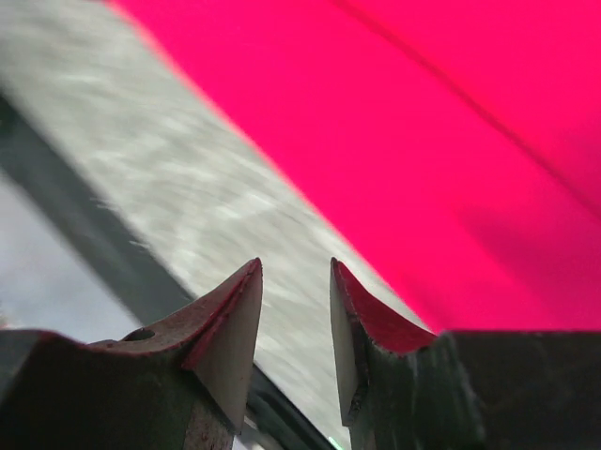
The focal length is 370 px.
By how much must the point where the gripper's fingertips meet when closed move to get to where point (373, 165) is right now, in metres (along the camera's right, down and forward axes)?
(0.045, -0.054, 0.077)

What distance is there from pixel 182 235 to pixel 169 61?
5.92 inches

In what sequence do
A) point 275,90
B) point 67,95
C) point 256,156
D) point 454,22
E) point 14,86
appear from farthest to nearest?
point 14,86, point 67,95, point 256,156, point 275,90, point 454,22

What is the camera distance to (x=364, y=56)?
20.2 cm

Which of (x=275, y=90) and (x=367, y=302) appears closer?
(x=367, y=302)

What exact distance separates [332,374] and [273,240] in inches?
5.18

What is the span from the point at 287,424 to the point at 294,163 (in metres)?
0.279

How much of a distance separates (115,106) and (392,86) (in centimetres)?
24.2

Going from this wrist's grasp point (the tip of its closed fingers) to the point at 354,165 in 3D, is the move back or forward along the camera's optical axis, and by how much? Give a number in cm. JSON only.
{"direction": "forward", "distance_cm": 8.3}

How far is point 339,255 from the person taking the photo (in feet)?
0.872

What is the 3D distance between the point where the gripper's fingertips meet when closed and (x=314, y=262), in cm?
13.1

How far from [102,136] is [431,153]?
29.4cm

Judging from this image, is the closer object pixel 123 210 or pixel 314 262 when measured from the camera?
pixel 314 262

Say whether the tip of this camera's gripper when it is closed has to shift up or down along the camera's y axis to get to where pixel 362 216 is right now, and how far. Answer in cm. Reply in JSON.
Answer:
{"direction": "up", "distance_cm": 2.3}

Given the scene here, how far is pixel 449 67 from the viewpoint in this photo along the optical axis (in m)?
0.185

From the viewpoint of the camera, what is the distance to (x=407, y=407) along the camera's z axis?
49 millimetres

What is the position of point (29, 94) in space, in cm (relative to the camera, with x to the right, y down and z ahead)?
(-28.1, -13.0, 36.9)

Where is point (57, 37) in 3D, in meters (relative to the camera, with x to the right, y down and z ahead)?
(-0.216, -0.161, 0.315)

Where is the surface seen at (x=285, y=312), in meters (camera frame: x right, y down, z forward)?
(-0.019, 0.077, 0.317)

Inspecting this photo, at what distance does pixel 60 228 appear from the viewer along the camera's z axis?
1.419ft

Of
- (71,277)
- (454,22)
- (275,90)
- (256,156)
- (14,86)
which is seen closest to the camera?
(454,22)

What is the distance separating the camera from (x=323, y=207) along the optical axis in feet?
0.841

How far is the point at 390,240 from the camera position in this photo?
9.52 inches

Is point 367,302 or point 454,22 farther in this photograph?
point 454,22

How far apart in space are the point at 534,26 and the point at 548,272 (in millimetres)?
125

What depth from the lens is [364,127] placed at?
219 mm

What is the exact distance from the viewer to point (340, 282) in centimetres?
11.7
